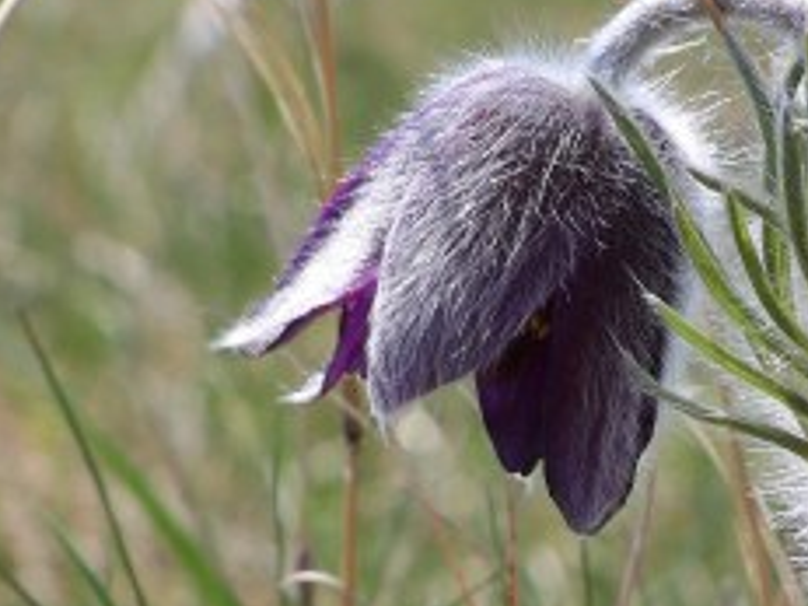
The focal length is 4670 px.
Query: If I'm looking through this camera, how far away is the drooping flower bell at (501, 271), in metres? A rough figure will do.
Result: 0.30
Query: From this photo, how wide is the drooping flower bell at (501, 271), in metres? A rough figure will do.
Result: 0.03
